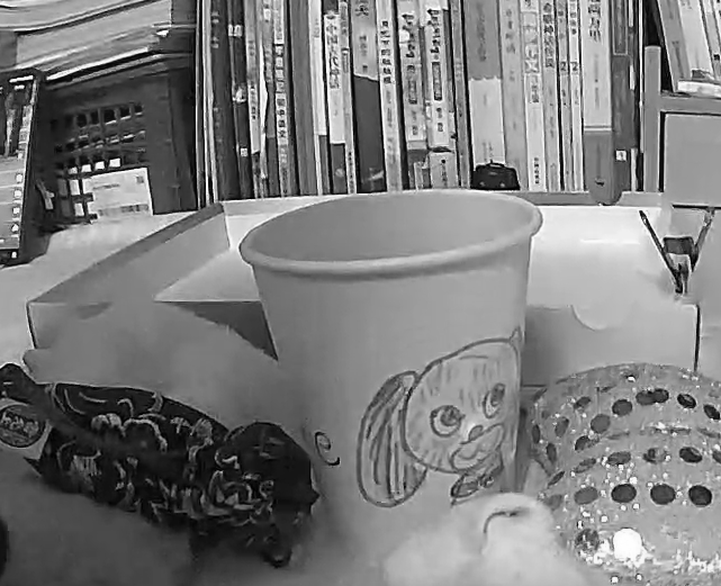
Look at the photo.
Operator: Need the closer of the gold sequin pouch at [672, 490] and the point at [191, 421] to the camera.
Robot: gold sequin pouch at [672, 490]
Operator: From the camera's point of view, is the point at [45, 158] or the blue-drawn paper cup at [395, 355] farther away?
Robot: point at [45, 158]
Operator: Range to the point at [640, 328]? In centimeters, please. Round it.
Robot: 30
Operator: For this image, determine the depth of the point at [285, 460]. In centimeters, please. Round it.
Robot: 21
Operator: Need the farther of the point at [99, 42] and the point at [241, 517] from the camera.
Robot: point at [99, 42]
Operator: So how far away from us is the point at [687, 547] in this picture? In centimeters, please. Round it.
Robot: 17
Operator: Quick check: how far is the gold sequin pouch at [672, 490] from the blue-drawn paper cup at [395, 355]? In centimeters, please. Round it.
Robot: 7
